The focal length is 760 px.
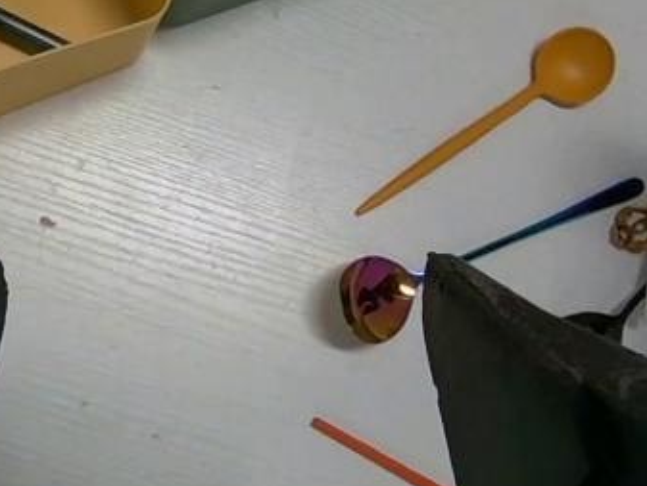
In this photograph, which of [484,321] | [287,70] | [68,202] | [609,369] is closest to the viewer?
[609,369]

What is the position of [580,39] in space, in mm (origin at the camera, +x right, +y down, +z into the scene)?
(141, -113, 424)

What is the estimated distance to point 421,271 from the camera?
385 mm

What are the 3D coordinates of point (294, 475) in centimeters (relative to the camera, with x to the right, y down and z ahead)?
(-1.4, 10.5, 35.1)

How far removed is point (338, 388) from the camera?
36.3cm

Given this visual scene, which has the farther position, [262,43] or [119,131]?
[262,43]

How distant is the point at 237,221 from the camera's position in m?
0.353

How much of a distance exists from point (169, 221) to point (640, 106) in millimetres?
285

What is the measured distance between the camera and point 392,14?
397 mm

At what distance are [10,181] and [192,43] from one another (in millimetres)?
108

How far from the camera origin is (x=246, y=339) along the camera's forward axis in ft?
1.144

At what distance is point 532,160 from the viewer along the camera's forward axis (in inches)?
16.51

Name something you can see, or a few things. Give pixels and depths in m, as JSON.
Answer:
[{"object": "iridescent spoon", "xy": [377, 298], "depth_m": 0.347}, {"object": "gold spoon", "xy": [540, 91], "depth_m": 0.421}, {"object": "red chopstick", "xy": [386, 461], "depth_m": 0.366}]

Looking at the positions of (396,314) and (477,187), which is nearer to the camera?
(396,314)

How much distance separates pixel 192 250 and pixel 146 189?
1.38 inches

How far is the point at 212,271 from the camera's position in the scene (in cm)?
34.6

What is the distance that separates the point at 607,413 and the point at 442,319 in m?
0.060

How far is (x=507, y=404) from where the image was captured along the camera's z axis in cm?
10.7
